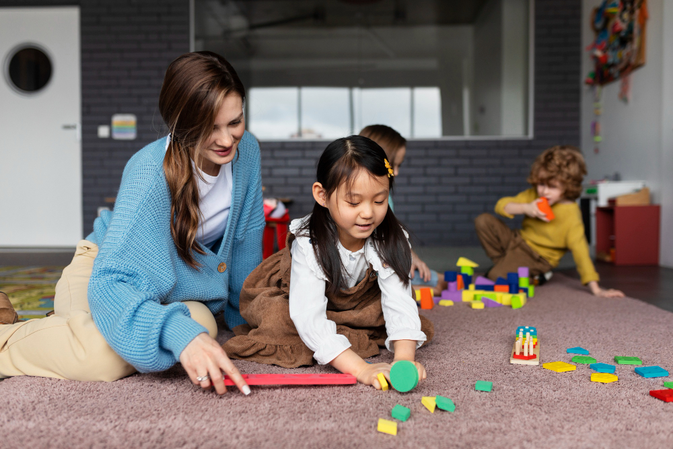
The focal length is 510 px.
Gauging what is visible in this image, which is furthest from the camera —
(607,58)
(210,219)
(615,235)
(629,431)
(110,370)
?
(607,58)

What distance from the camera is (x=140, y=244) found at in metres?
1.20

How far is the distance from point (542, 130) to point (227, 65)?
4.05 meters

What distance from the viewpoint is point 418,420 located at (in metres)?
0.96

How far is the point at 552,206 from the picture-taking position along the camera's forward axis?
8.68 ft

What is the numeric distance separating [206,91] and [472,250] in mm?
3615

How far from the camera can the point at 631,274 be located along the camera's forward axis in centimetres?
297

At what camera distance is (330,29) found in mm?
4828

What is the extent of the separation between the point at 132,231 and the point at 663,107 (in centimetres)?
355

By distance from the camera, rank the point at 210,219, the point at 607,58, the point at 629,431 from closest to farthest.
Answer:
the point at 629,431, the point at 210,219, the point at 607,58

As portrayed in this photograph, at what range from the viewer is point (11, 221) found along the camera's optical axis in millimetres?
4902

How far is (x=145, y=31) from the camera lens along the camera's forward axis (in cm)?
482

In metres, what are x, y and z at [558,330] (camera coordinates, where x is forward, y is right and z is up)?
(1.66, 0.72, -0.34)

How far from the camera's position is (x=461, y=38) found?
15.6 ft

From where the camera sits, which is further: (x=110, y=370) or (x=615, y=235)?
(x=615, y=235)

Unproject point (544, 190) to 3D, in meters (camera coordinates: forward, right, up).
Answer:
(2.58, 1.04, 0.17)

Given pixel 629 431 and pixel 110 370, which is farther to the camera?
pixel 110 370

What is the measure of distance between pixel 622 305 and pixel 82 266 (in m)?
1.98

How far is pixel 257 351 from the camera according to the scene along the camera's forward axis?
54.0 inches

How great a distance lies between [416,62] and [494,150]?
1095 millimetres

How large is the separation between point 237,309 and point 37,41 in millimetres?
4469

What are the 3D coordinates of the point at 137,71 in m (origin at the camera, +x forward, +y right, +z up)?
(4.84, -1.87, 1.44)

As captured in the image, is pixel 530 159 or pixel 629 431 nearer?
pixel 629 431
